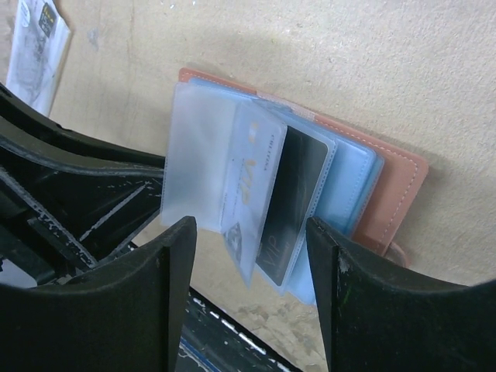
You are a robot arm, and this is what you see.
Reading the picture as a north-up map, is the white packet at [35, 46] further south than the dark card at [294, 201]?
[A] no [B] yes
[A]
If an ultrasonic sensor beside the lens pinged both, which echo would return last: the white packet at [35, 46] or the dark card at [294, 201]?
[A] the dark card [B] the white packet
[B]
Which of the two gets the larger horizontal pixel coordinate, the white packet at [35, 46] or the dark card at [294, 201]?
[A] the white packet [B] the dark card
[B]
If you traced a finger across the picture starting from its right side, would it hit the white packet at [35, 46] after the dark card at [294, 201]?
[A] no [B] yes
[B]
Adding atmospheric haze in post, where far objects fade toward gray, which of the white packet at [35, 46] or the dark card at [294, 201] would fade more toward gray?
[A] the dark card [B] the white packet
[B]
